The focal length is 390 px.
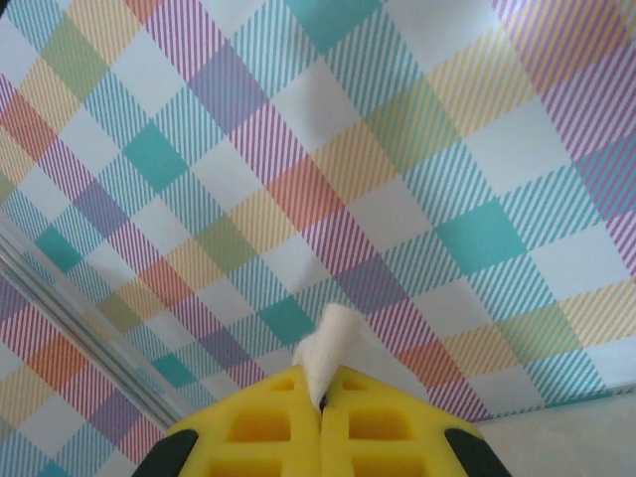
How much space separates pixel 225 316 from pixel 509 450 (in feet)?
1.67

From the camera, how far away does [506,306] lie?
0.55m

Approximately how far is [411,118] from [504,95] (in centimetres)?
10.2

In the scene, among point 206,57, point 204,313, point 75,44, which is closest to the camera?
point 206,57

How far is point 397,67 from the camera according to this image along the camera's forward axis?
0.45 m

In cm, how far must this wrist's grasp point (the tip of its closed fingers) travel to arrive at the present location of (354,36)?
44.5

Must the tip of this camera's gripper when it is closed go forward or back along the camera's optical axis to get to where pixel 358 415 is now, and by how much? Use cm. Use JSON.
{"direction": "back", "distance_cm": 2.2}

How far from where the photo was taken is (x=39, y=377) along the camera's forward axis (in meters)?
0.77

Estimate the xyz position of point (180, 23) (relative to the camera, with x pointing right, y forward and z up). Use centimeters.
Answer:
(-17.0, 49.5, 27.7)

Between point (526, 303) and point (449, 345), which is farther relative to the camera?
point (449, 345)

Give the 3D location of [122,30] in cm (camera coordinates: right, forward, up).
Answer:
(-25.6, 52.0, 28.2)

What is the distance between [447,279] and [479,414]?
272mm

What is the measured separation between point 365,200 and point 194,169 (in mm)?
264

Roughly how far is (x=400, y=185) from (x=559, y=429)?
0.42m

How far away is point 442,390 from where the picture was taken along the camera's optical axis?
2.150 feet

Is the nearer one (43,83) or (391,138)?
(391,138)

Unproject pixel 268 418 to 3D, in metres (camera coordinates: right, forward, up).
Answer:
(-0.008, 0.072, -0.033)

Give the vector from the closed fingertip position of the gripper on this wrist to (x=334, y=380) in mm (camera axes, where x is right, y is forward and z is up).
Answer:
(3, -11, 5)

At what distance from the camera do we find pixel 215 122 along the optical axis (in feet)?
1.79

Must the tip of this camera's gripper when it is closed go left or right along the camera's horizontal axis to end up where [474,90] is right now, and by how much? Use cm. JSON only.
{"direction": "right", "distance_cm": 18.0}

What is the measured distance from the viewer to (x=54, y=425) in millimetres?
760

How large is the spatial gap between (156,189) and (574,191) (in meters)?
0.59

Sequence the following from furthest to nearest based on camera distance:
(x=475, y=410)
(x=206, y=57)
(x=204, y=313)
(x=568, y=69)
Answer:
(x=204, y=313), (x=475, y=410), (x=206, y=57), (x=568, y=69)

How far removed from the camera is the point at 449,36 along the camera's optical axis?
1.373 feet

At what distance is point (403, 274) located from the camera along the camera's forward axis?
575 mm

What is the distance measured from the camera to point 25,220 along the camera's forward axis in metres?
0.76

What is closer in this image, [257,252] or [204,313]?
[257,252]
